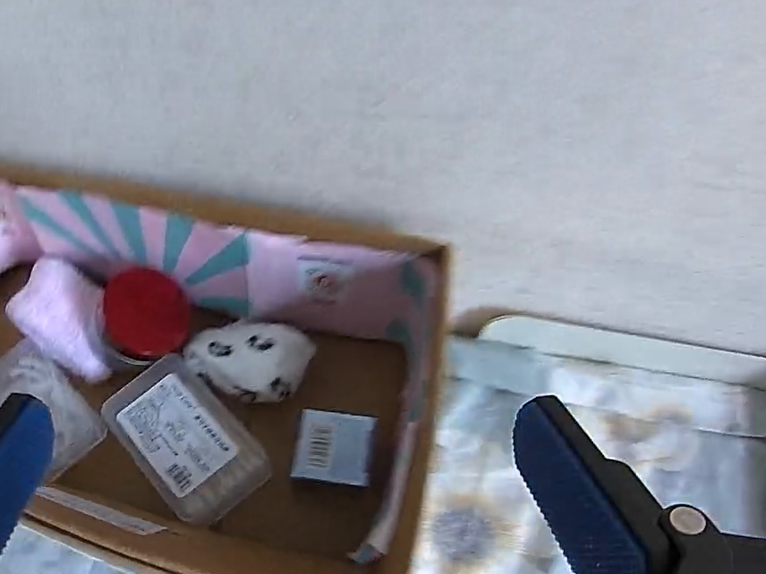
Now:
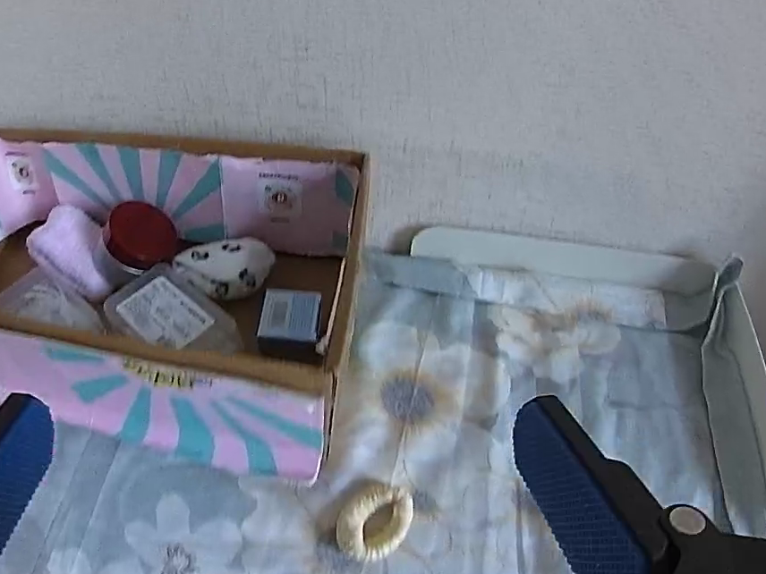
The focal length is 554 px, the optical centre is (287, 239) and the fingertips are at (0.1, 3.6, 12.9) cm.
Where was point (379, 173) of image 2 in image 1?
[460, 260]
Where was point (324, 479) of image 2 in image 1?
out of view
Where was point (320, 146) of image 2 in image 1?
[385, 222]
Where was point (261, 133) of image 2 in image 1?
[305, 196]
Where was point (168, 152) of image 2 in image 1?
[178, 216]
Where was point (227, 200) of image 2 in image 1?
[255, 278]
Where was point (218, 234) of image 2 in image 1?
[242, 311]
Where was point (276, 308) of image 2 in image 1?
[316, 437]
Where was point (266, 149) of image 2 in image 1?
[310, 224]
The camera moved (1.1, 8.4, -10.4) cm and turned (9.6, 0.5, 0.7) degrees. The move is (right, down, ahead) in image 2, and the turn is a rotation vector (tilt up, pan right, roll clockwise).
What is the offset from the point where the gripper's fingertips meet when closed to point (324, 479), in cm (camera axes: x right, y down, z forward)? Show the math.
Match in image 1: out of view, so can't triangulate
Estimated depth ≈ 30.2 cm
Right of the camera ≈ 2.2 cm
Down from the camera ≈ 14.0 cm
Offset = (right, down, depth) − fingertips = (2.2, 14.0, 30.2) − (0.1, 3.6, 12.9) = (2.1, 10.4, 17.3) cm
Between the fingers? no
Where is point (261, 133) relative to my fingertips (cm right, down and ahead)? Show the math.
Match in image 1: (305, 196)
Lens distortion: small
With the camera's turn undone = (305, 196) rotated by (-9.6, -0.5, -0.7) degrees = (300, 289)
Disparity in y = 289 − 133 = 156 px
Pixels from centre = 289 − 239 = 50 px
Depth = (focal length × move down − pixels from centre × move ahead) ÷ disparity = (554 × 8.4 − 50 × (-10.4)) ÷ 156 = (4653.6 − (-520)) ÷ 156 = 5173.6 ÷ 156 = 33.2 cm
Right of the camera = (x − centre x) × depth ÷ focal length = (261 − 287) × 33.2 ÷ 554 = -1.6 cm
Down from the camera = (y − centre y) × depth ÷ focal length = (133 − 239) × 33.2 ÷ 554 = -6.4 cm
Offset = (right, down, depth) − fingertips = (-1.6, -6.4, 33.2) − (0.1, 3.6, 12.9) = (-1.7, -10.0, 20.3) cm
Between the fingers? no
